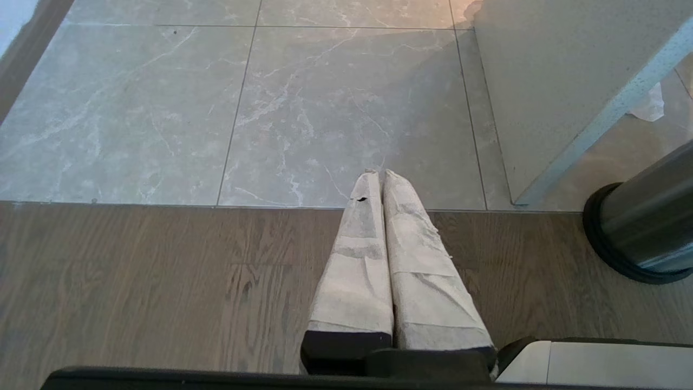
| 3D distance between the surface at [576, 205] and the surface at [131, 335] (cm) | 98.4 |
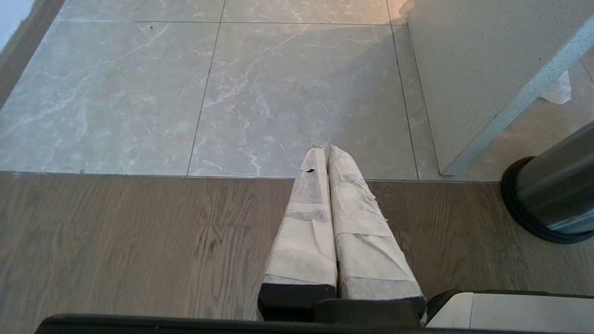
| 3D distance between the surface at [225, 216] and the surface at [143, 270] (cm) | 21.7 |
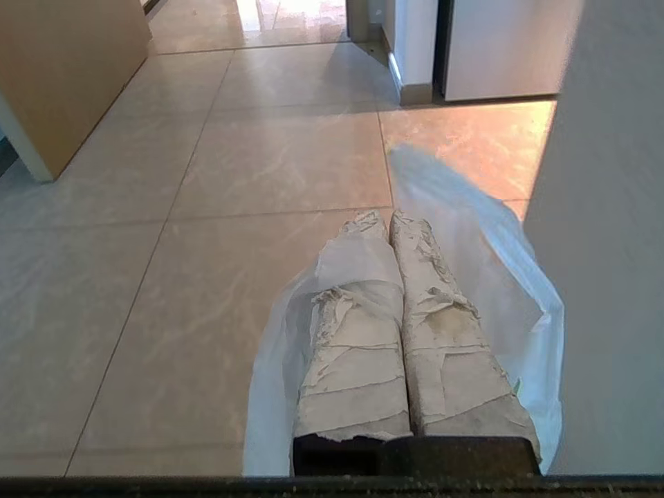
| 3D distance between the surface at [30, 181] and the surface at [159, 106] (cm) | 54.0 |
